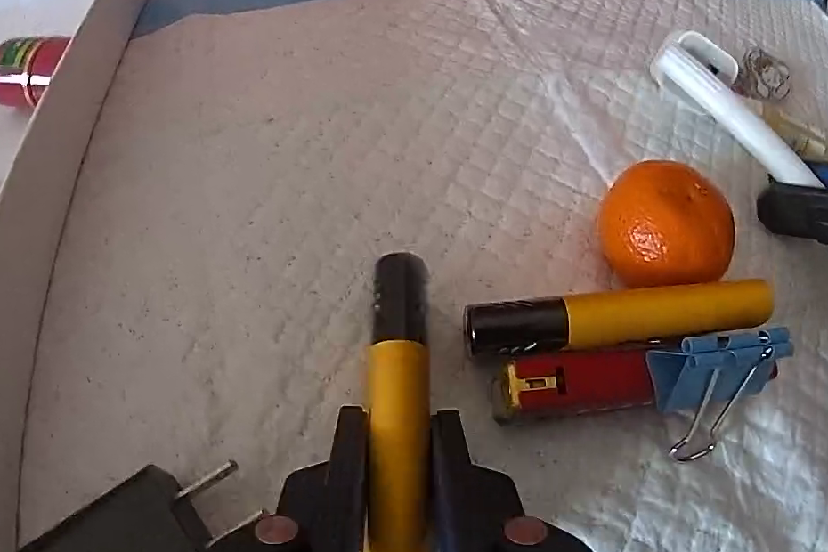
The real-world width of the red lighter-like stick is close to fifteen millimetres.
Of the mandarin orange and the blue binder clip, the shallower in depth is the blue binder clip.
Of the black cap and the red can, the camera is closer to the black cap.
